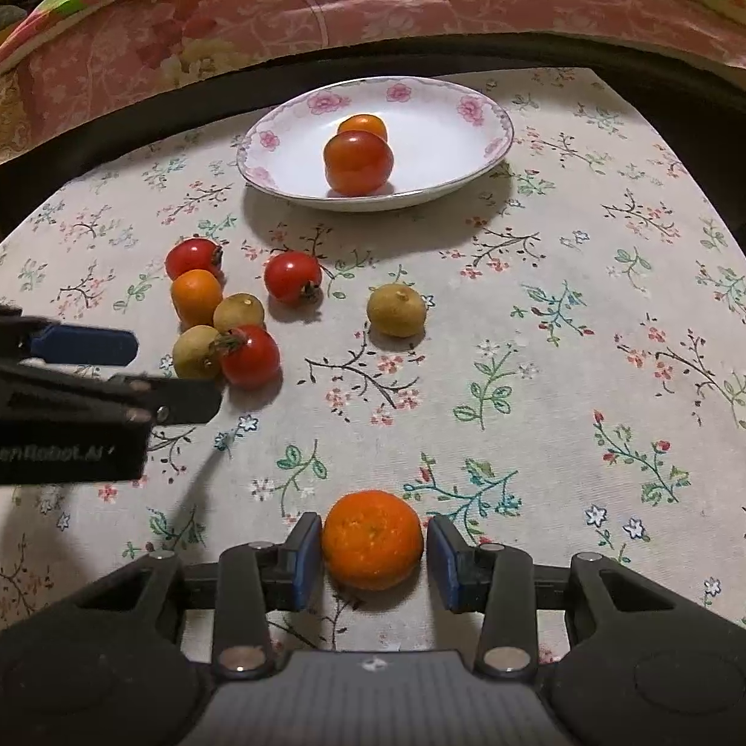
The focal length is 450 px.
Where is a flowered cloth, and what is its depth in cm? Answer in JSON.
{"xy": [603, 386], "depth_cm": 18.8}
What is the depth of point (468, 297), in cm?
21.7
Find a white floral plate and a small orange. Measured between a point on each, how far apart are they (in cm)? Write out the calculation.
White floral plate: at (448, 132), depth ~ 27.6 cm
Small orange: at (371, 530), depth ~ 14.1 cm
Offset in the image plane ~ 25.0 cm
Depth offset = 27.6 - 14.1 = 13.5 cm
Distance = sqrt(offset in the image plane**2 + depth offset**2) = sqrt(25.0**2 + 13.5**2) = 28.4 cm
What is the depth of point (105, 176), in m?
0.330
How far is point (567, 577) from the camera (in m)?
0.089
